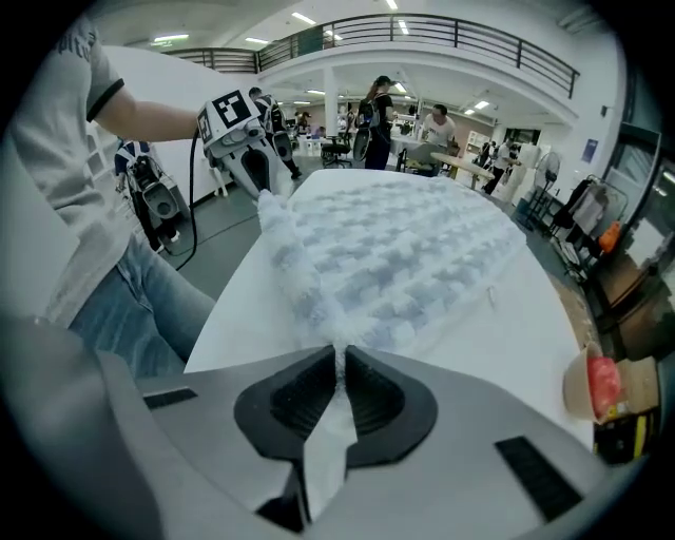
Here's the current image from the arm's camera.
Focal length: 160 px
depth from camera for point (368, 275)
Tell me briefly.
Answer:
Depth: 17.0 cm.
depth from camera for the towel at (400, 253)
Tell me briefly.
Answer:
Depth: 19.1 cm.
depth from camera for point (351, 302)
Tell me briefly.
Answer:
Depth: 15.4 cm.
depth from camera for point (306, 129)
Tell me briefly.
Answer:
Depth: 393.4 cm.
